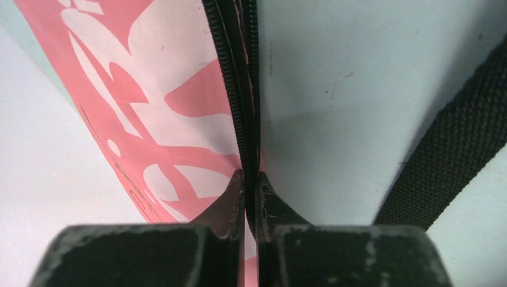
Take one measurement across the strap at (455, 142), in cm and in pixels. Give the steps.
Real size ≈ 2.0 cm
Edge pixels: (433, 122), (484, 167)
Apparent size = sqrt((484 - 433)^2 + (167 - 122)^2) = 68 px
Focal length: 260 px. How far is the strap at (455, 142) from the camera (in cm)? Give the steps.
Distance = focal length * real size / apparent size = 260 * 2.0 / 68 = 7.6 cm
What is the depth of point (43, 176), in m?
0.385
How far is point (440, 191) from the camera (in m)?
0.092
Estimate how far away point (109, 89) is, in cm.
19.1
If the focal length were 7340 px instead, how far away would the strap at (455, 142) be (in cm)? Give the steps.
Distance = focal length * real size / apparent size = 7340 * 2.0 / 68 = 215.9 cm
